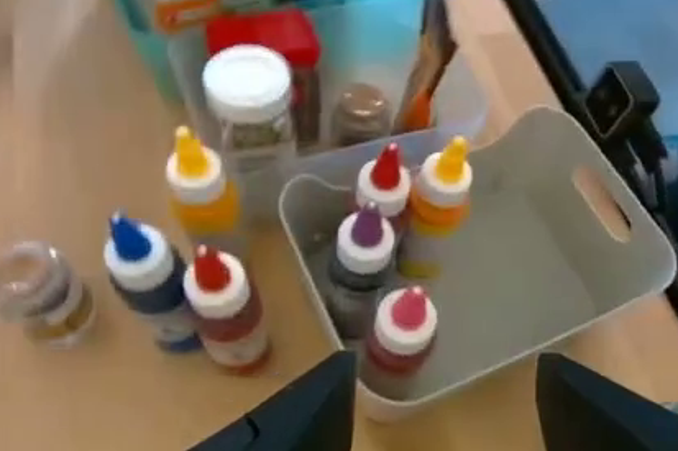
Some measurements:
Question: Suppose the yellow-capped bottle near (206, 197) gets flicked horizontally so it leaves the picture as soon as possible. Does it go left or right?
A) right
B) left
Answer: B

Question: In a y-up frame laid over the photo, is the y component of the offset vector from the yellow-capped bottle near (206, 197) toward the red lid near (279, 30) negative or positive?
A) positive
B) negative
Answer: A

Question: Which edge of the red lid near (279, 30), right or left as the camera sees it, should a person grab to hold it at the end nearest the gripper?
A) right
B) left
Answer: A

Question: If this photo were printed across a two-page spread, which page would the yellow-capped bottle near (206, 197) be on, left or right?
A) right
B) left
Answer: B

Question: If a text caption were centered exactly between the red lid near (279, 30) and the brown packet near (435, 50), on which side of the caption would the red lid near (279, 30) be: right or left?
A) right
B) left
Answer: B

